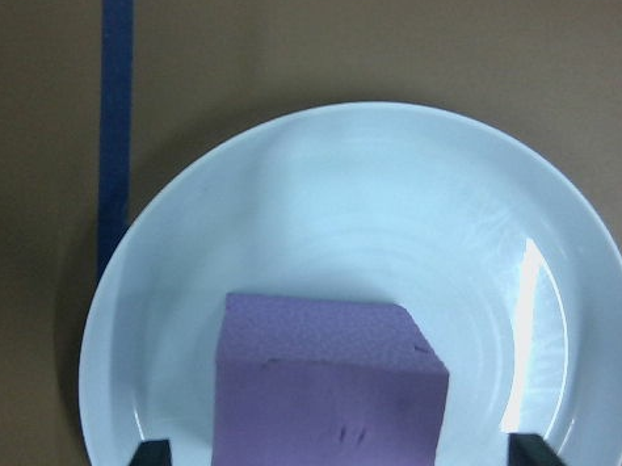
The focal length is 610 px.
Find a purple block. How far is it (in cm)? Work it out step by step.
Location: (328, 446)
Edges: (214, 421), (439, 435)
Apparent size = sqrt((439 - 214)^2 + (435 - 421)^2) = 225 px
True size ≈ 6.0 cm
Depth = focal length * true size / apparent size = 610 * 6.0 / 225 = 16.3 cm
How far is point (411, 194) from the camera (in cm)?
20.6
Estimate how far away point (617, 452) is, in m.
0.213
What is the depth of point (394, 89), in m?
0.204
